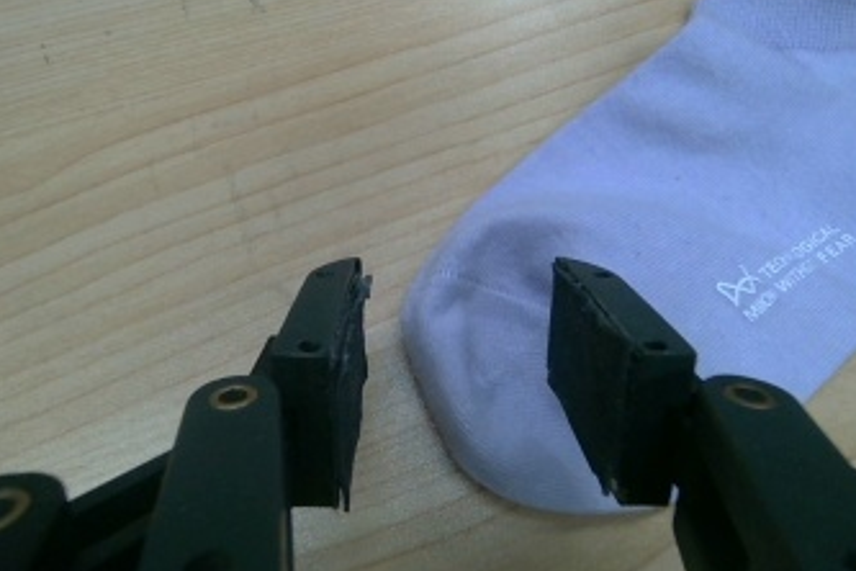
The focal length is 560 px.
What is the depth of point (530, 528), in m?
0.110
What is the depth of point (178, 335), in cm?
12.7
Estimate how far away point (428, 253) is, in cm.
13.6
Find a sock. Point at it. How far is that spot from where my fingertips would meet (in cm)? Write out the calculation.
Where the fingertips would meet: at (448, 310), depth ≈ 11.4 cm
Sock: at (739, 181), depth ≈ 13.8 cm
Ahead = object depth - fingertip depth = 13.8 - 11.4 = 2.4 cm
Right of the fingertips ≈ 7.4 cm
Down from the fingertips ≈ -3.0 cm
Straight-line distance = √(ahead² + right² + down²) = √(2.4² + 7.4² + (-3.0)²) = 8.3 cm
